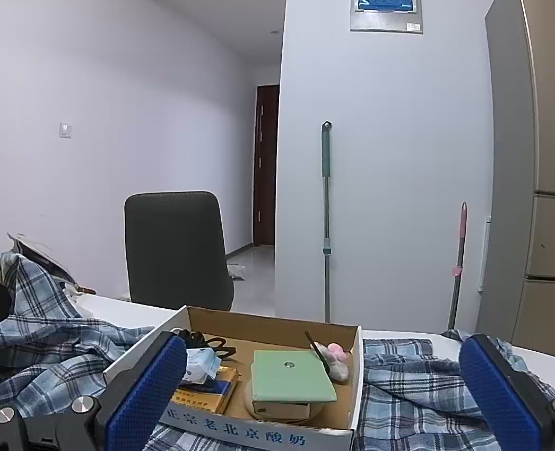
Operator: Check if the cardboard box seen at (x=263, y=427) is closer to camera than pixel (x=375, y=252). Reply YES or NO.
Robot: YES.
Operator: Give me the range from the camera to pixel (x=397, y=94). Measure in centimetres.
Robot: 124.2 centimetres.
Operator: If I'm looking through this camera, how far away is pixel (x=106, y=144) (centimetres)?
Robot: 195.5 centimetres.
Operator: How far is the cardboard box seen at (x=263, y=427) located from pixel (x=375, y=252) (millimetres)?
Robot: 1220 millimetres.
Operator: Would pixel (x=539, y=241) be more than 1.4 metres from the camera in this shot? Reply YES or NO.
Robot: NO.
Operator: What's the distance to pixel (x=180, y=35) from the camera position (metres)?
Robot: 2.488 metres.
